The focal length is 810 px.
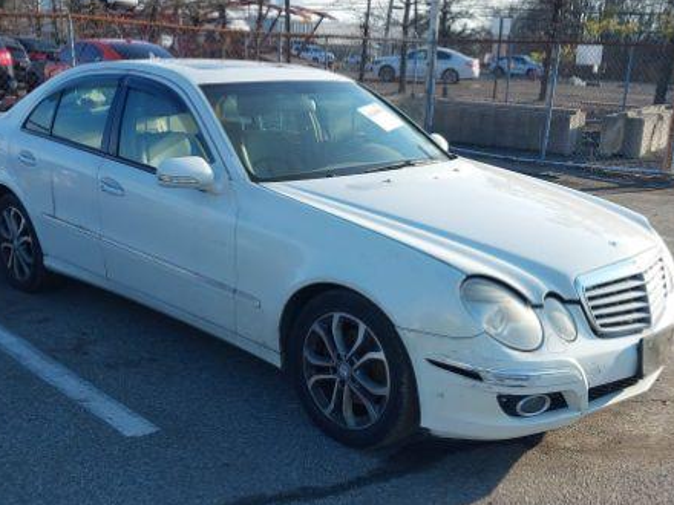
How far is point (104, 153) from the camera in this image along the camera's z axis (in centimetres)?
476

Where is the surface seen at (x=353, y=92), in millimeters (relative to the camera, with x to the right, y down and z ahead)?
(99, -992, 5061)

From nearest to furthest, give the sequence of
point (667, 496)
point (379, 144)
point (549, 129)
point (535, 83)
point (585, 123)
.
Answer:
point (667, 496) < point (379, 144) < point (549, 129) < point (585, 123) < point (535, 83)

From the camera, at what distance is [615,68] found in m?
39.6

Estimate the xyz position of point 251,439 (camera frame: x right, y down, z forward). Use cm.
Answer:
(-39, 87, 369)

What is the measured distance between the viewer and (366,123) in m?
4.84

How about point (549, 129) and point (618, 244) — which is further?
point (549, 129)

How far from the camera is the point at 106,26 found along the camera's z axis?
2185 centimetres

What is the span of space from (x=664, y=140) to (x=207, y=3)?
12.8 meters

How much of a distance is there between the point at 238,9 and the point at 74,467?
74.8ft

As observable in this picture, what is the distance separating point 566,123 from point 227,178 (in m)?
10.8

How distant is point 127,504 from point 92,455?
0.45 m

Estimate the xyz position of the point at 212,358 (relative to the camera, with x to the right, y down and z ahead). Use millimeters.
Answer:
(-720, 614, 4611)

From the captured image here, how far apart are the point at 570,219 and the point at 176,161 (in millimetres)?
1935

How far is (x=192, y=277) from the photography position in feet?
13.7

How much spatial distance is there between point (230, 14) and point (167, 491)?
25.6 metres

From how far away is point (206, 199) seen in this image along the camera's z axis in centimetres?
408

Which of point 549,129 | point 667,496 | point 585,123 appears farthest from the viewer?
point 585,123

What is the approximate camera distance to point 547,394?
3157 mm

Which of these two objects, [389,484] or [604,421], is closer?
[389,484]

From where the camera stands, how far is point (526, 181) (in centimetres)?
469

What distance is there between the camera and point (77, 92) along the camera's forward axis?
518 centimetres

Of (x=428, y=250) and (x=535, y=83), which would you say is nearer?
(x=428, y=250)
